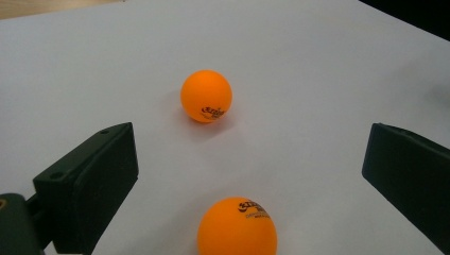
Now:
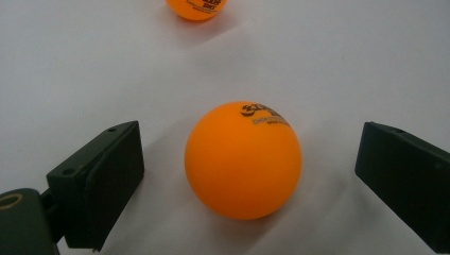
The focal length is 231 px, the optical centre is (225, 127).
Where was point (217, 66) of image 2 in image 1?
[218, 159]
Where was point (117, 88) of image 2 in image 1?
[143, 174]
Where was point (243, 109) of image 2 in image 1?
[240, 206]
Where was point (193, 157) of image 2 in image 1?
[205, 238]
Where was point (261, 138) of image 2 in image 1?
[251, 228]
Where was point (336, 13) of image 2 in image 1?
[306, 119]
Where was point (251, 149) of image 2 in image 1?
[244, 235]
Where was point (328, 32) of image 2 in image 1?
[300, 134]
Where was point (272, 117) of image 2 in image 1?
[257, 212]
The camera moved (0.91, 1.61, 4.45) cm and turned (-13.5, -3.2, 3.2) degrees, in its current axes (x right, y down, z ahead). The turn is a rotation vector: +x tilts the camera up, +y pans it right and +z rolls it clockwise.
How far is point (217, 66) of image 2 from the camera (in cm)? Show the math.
In image 1: (218, 159)
Lens distortion: small
Corrected for the turn = (218, 159) rotated by (13.5, 3.2, -3.2) degrees = (231, 104)
Parallax in y = 104 - 66 = 38 px
Pixels from centre = 104 - 127 = -23 px
Depth = (focal length * move down - pixels from centre * move ahead) / parallax = (231 * 1.61 - (-23) * 4.45) / 38 = (371.91 - (-102.35)) / 38 = 474.26 / 38 = 12.5 cm
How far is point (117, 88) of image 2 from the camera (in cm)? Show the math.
In image 1: (143, 174)
Lens distortion: small
Corrected for the turn = (143, 174) rotated by (13.5, 3.2, -3.2) degrees = (160, 123)
Parallax in x = 160 - 117 = 43 px
Pixels from centre = 160 - 225 = -65 px
Depth = (focal length * move right - pixels from centre * move ahead) / parallax = (231 * 0.91 - (-65) * 4.45) / 43 = (210.21 - (-289.25)) / 43 = 499.46 / 43 = 11.6 cm
